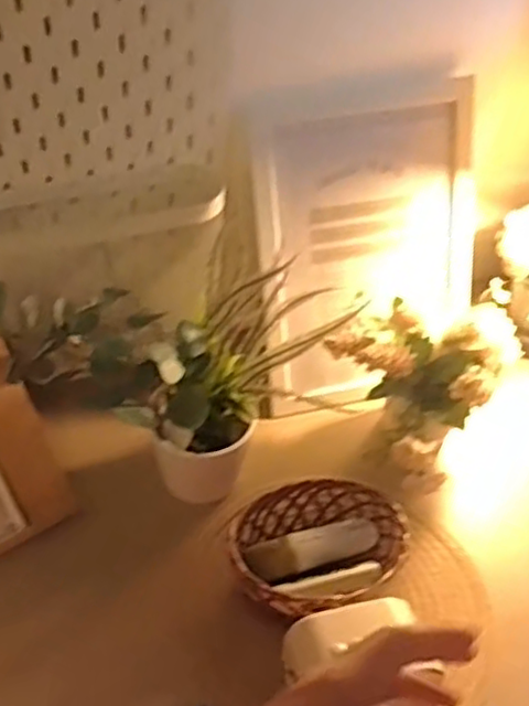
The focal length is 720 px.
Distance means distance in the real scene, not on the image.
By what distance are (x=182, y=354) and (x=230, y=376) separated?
86 millimetres

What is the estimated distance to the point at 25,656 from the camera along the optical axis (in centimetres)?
61.0

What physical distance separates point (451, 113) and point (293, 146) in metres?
0.168

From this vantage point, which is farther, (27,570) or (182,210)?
(182,210)

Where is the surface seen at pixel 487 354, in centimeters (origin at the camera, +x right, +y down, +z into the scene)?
(20.7, 0.5, 69.7)

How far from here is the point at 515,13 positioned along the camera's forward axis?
0.755m

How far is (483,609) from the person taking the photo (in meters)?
0.664

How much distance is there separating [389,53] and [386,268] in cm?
20.6

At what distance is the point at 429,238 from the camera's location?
2.625 ft

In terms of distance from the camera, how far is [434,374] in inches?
27.78

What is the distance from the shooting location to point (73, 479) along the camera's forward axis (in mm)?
710

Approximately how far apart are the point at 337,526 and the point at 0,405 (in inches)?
13.21

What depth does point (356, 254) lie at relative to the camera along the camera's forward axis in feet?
2.578

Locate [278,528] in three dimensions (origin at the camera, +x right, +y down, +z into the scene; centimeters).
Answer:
(1.3, 16.9, 67.4)

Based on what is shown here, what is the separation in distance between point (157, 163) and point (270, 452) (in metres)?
0.316

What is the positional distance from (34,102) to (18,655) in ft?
1.598

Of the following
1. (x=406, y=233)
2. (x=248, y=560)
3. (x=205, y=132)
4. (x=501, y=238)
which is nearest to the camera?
(x=248, y=560)

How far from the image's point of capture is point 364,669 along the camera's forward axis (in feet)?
1.025

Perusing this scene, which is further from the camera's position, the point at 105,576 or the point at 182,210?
the point at 182,210

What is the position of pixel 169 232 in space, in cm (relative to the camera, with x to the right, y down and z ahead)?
(-10.2, -12.4, 76.3)

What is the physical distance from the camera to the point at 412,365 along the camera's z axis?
2.328 ft

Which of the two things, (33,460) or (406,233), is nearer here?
(33,460)

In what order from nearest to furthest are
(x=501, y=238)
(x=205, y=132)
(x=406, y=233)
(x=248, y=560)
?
(x=248, y=560), (x=205, y=132), (x=406, y=233), (x=501, y=238)
